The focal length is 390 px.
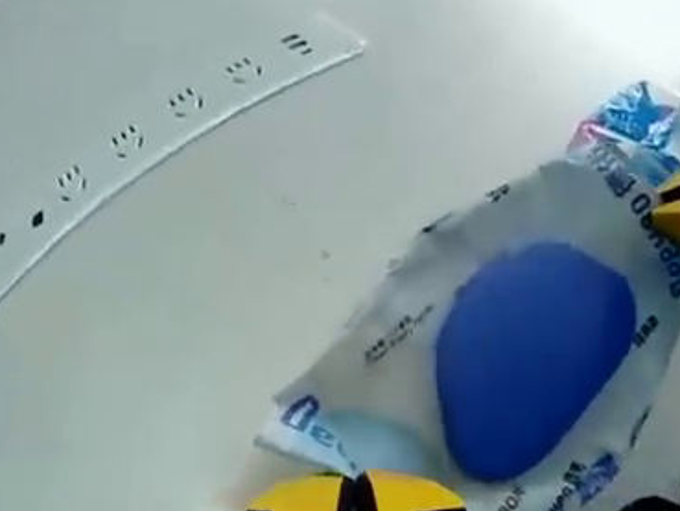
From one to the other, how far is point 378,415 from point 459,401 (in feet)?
0.104

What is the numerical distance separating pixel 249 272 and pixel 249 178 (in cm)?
5.2

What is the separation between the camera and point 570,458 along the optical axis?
0.404 ft

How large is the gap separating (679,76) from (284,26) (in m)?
0.373

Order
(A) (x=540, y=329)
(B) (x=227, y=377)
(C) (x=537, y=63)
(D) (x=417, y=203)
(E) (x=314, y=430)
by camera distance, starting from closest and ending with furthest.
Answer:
(E) (x=314, y=430) → (A) (x=540, y=329) → (B) (x=227, y=377) → (D) (x=417, y=203) → (C) (x=537, y=63)

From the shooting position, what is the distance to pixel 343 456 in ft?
0.374

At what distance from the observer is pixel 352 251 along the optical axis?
185 millimetres

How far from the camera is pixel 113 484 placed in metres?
0.148

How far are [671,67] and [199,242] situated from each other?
0.446 m

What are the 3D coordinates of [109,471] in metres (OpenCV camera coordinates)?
(-0.120, 0.104, 0.150)

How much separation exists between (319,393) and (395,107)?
0.541 feet

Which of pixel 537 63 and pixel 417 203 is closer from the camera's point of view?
pixel 417 203

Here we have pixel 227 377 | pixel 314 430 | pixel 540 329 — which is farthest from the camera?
pixel 227 377

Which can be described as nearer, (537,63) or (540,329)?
(540,329)

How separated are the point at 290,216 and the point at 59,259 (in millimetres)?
145

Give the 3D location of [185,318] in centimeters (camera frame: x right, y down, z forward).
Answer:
(-7.5, 2.9, 17.6)

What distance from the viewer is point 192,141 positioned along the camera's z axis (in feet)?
0.697

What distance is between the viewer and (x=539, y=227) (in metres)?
0.158

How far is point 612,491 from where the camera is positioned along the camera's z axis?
0.445ft

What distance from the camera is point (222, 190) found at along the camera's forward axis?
0.654 feet

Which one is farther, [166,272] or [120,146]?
[120,146]

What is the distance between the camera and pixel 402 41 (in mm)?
239

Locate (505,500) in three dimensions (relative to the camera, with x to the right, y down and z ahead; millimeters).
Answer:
(62, 93, 117)
